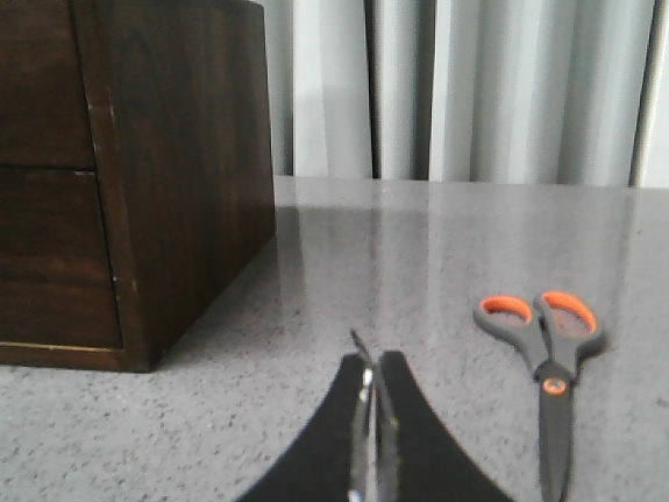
Sideways direction to move the gripper away from the drawer at (44, 129)?
[A] right
[B] left
[A] right
right or left: where does the scissors at (554, 331) have to go to get to the drawer at (44, 129)?
[A] left
[B] right
[A] left
